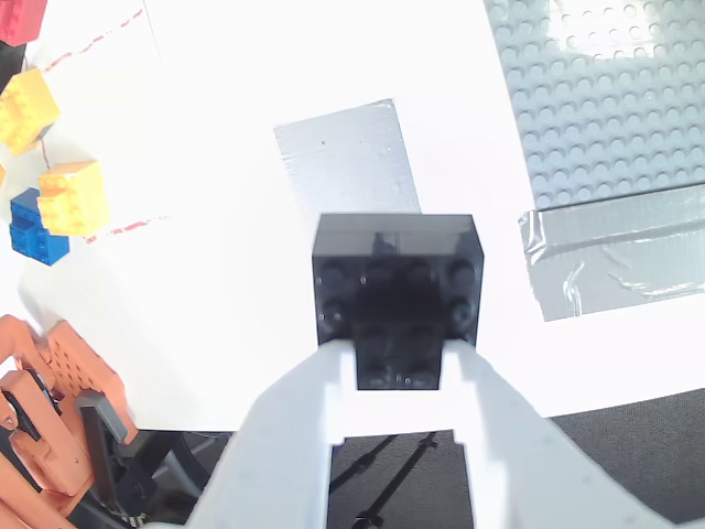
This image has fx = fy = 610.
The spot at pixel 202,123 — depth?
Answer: 9.7 inches.
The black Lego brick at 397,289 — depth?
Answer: 4.5 inches.
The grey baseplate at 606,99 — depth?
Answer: 7.9 inches.
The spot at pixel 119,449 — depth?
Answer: 12.9 inches.
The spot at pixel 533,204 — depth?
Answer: 8.9 inches.
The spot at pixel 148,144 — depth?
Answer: 10.1 inches.
